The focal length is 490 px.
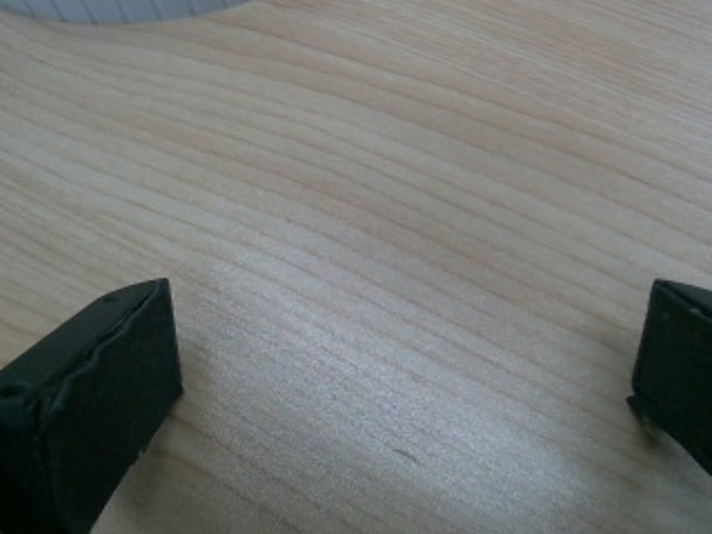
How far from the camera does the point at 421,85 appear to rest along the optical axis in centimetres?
13.2

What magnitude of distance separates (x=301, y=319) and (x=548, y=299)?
53mm

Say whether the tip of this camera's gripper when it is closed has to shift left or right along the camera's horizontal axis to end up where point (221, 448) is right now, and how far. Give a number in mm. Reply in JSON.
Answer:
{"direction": "left", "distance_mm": 36}

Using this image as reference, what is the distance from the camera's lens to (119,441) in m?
0.06

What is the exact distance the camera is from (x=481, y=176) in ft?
0.39

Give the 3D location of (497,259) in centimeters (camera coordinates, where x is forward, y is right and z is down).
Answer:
(10.7, 3.2, -0.2)

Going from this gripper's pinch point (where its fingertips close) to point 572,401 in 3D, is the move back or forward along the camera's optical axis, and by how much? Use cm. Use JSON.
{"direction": "back", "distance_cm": 1.9}

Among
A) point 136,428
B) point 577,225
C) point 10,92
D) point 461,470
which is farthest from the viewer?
point 10,92

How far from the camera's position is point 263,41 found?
141mm

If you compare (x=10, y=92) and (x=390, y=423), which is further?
(x=10, y=92)

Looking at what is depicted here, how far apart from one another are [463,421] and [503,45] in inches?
4.23

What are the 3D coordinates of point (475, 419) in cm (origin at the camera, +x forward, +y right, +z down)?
(9.2, 2.3, 2.9)

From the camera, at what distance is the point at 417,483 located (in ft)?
0.29

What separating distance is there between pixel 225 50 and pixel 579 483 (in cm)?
13.9

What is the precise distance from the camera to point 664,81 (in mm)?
132

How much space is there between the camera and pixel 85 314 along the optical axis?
66mm

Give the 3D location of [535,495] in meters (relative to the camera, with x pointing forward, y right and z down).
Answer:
(0.086, 0.032, 0.041)

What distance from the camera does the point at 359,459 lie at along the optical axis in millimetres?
89

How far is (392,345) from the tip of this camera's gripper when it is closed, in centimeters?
1.7

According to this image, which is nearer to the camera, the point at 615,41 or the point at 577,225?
the point at 577,225

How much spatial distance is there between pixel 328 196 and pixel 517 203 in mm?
45

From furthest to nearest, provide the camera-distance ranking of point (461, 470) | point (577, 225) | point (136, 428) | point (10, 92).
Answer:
point (10, 92) → point (577, 225) → point (461, 470) → point (136, 428)

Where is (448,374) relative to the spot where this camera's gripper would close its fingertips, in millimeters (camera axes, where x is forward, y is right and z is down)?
(-16, 8, 15)

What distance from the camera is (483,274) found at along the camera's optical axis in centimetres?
10.6

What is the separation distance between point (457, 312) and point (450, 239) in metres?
0.02

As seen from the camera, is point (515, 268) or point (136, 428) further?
point (515, 268)

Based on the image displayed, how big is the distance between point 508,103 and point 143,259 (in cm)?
10.0
